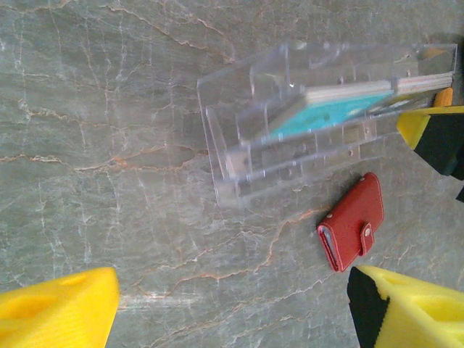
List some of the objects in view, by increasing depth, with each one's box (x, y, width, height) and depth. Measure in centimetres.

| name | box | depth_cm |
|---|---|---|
| clear acrylic card holder | [197, 41, 260, 165] | 16.1 |
| red leather wallet | [318, 173, 66, 99] | 31.9 |

